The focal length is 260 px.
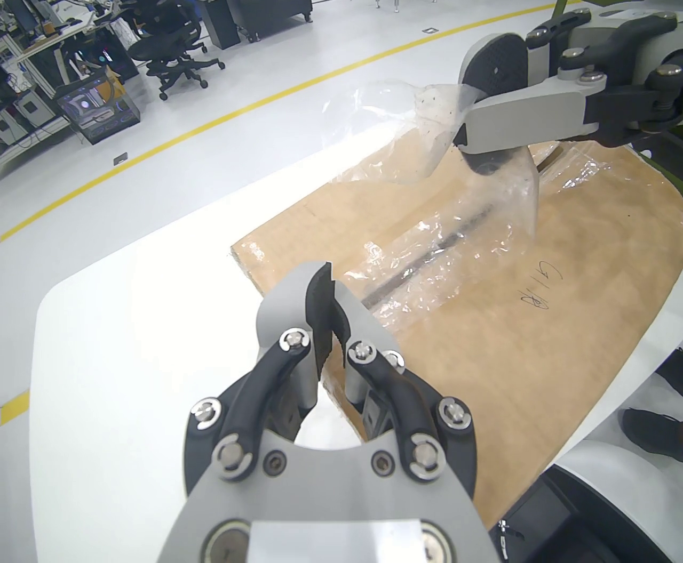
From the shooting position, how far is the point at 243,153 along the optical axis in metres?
1.624

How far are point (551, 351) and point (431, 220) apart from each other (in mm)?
112

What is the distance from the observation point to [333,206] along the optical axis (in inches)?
8.53

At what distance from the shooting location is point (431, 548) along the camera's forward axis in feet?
0.161

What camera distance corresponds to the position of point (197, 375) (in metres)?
0.333

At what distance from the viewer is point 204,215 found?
478mm

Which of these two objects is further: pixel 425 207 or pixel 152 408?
pixel 152 408

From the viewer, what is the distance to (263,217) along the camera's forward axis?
45.5cm

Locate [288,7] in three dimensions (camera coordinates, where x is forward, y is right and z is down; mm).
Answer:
(2538, -476, -2989)

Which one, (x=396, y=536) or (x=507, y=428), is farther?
(x=507, y=428)

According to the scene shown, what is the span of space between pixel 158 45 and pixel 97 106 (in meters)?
0.738

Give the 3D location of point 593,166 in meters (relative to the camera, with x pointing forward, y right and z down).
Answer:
(0.196, 0.220, -0.099)

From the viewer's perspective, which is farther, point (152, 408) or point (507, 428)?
point (152, 408)

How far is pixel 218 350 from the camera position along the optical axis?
13.61 inches

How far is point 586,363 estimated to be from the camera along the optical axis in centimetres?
13.6

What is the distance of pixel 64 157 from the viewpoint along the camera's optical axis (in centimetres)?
195.8

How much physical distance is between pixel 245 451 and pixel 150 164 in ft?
7.323

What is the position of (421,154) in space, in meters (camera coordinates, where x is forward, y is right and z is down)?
(0.124, 0.044, -0.064)

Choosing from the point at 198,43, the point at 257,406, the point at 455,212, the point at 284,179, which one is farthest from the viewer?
the point at 198,43

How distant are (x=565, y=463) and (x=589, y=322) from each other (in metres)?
0.544

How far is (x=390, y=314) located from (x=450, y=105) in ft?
0.367

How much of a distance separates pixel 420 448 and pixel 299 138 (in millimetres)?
1870

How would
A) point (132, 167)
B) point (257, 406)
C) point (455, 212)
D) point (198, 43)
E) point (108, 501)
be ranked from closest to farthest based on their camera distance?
point (257, 406)
point (455, 212)
point (108, 501)
point (132, 167)
point (198, 43)
